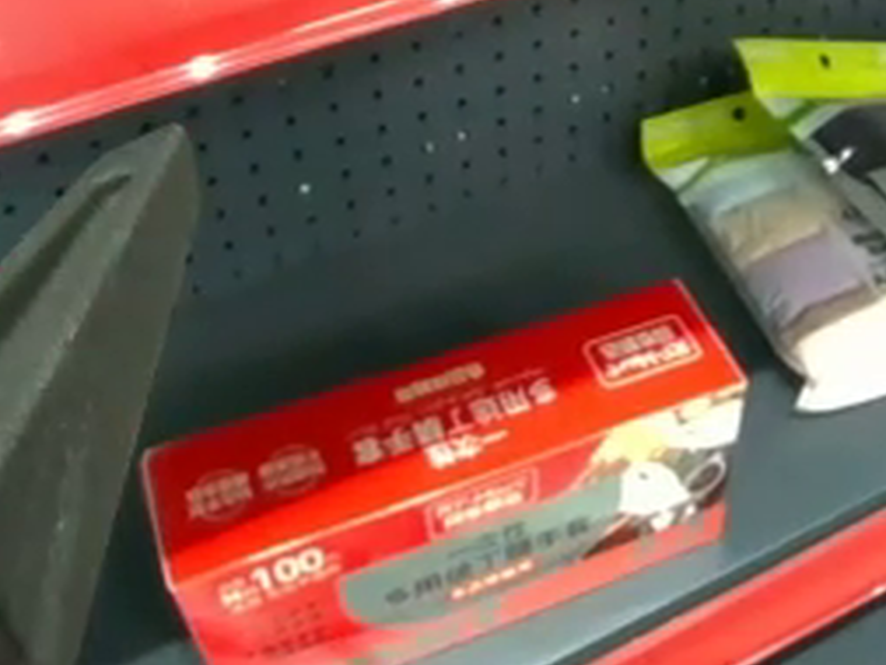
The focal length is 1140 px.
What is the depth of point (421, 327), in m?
0.668
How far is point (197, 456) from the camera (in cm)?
45.9
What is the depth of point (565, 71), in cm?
70.7
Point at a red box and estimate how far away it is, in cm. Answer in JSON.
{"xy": [443, 495], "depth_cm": 44.2}
